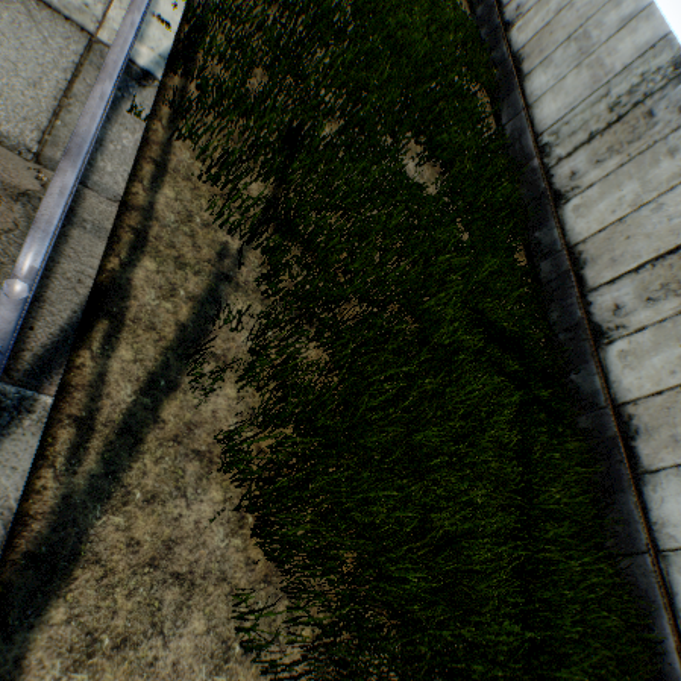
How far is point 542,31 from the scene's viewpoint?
46.9 ft

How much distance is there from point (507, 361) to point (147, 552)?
618cm

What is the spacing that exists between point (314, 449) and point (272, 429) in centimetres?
46

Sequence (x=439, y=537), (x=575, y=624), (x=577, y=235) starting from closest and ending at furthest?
(x=439, y=537) → (x=575, y=624) → (x=577, y=235)

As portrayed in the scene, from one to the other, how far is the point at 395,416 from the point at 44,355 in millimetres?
3418

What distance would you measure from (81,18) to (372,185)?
4.04 meters

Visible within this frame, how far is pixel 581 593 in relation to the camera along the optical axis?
5961 mm

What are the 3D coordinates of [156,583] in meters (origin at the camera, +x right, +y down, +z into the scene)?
(-1.36, 1.79, 3.32)

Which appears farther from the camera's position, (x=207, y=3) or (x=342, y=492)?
(x=207, y=3)

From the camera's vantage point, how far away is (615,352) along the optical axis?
29.3 feet

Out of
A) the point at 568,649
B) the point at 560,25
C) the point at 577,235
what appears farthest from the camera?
the point at 560,25

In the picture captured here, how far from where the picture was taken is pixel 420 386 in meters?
6.10

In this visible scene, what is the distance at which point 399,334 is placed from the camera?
6250mm

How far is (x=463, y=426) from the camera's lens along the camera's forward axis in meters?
6.44

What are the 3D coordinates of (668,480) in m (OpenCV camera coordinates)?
(4.92, 2.15, 7.44)

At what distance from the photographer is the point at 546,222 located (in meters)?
11.4

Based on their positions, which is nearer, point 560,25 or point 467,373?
point 467,373

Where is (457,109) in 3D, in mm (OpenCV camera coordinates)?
(2553, -5053, 11689)

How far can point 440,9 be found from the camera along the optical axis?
13.8 meters

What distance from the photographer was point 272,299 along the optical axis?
5459 mm

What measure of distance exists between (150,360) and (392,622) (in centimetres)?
341

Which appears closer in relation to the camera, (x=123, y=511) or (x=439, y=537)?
(x=123, y=511)

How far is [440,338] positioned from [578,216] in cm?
600
